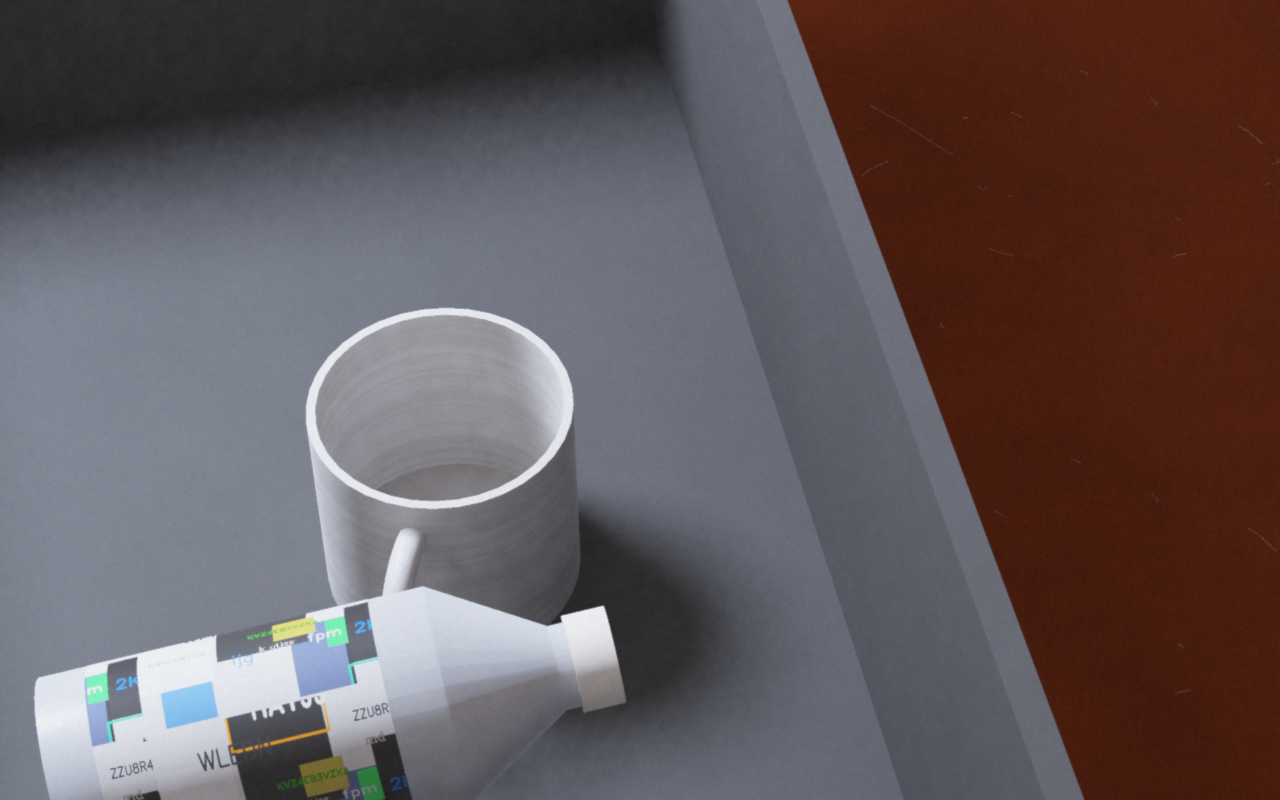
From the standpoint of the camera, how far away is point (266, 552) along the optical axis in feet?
3.779

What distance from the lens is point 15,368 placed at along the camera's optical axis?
3.981ft

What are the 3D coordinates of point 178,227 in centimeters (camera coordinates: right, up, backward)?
(-18.2, 6.8, -126.2)

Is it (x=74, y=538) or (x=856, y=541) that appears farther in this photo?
(x=74, y=538)

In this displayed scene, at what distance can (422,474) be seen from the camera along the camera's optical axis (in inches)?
46.06

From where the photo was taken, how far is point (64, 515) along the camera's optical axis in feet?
3.822

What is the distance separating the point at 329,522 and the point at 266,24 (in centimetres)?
27.0

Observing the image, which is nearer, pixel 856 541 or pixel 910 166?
pixel 856 541

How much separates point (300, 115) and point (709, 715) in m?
0.344

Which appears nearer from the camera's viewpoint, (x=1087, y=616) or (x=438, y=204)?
(x=1087, y=616)

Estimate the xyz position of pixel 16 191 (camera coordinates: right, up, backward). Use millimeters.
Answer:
(-249, 83, -1277)

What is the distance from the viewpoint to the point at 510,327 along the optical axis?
1109 millimetres

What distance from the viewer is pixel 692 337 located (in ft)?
3.999

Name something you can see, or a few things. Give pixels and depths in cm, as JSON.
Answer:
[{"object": "bottle", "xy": [326, 705], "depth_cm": 93.2}]

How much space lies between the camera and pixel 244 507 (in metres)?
1.166

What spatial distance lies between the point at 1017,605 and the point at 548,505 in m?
0.177

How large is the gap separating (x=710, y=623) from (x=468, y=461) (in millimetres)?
113

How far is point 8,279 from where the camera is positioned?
124.5cm
